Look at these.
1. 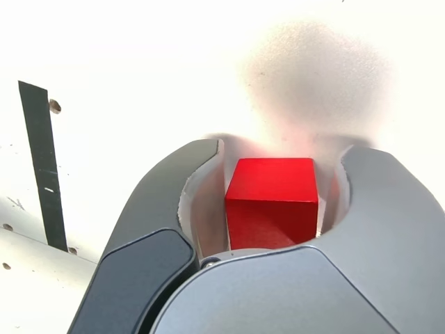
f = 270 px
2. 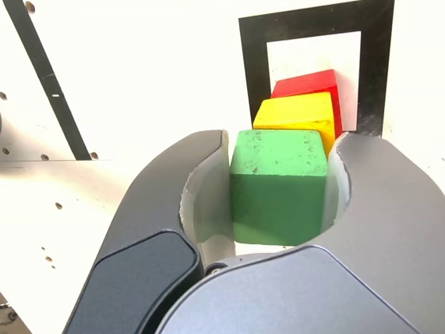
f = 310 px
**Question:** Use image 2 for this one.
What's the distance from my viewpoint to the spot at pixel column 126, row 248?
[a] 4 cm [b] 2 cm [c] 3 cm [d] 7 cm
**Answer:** [d] 7 cm

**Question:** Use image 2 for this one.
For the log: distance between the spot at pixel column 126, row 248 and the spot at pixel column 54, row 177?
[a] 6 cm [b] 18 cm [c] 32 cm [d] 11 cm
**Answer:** [c] 32 cm

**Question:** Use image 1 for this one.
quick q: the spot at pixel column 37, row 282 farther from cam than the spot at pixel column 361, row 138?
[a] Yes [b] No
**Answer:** [a] Yes

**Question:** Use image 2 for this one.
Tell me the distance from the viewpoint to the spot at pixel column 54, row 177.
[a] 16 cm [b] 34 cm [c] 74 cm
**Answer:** [b] 34 cm

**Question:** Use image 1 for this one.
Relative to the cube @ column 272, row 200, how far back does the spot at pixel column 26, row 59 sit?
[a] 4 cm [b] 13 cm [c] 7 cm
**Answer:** [a] 4 cm

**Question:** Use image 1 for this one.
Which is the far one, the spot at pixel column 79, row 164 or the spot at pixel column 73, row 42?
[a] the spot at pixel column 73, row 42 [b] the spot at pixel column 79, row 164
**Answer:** [b] the spot at pixel column 79, row 164

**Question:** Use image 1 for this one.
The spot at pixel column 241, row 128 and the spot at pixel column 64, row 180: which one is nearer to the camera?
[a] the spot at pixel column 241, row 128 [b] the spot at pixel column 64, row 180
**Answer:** [a] the spot at pixel column 241, row 128

